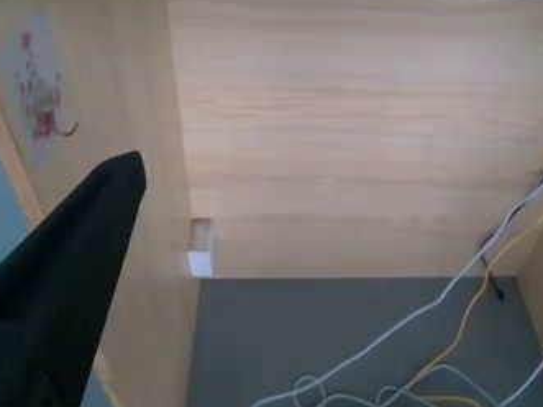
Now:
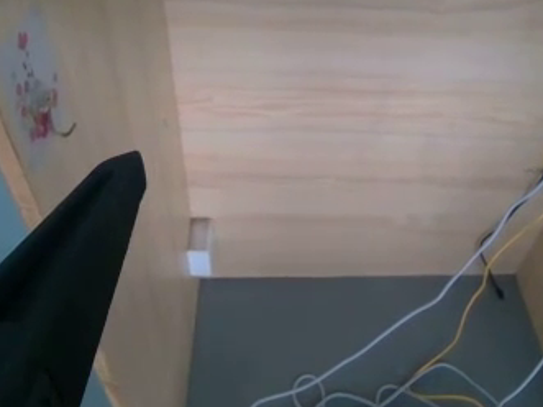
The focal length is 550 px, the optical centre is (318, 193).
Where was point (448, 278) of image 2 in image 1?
[449, 279]
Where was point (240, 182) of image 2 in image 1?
[241, 183]
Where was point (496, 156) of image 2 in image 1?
[497, 158]
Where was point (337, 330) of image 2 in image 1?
[337, 331]
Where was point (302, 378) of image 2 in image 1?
[303, 379]
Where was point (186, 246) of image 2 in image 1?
[187, 247]
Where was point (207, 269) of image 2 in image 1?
[208, 270]
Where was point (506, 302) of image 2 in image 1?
[506, 304]
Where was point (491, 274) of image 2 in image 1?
[491, 276]
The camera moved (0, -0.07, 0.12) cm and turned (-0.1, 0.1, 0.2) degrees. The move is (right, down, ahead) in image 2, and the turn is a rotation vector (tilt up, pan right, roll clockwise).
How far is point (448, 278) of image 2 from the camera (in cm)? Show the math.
Match in image 1: (449, 279)
Lens distortion: small
With the camera's turn undone = (449, 279) rotated by (0.1, -0.1, -0.2) degrees = (448, 278)
Shift in x = 448 − 448 = 0 px, too small to triangulate
Estimated depth ≈ 129.6 cm
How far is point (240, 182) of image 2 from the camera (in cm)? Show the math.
Match in image 1: (241, 183)
Lens distortion: small
With the camera's turn undone = (241, 183) rotated by (0.1, -0.1, -0.2) degrees = (240, 182)
Shift in x = 240 − 240 = 0 px, too small to triangulate
Estimated depth ≈ 102.5 cm
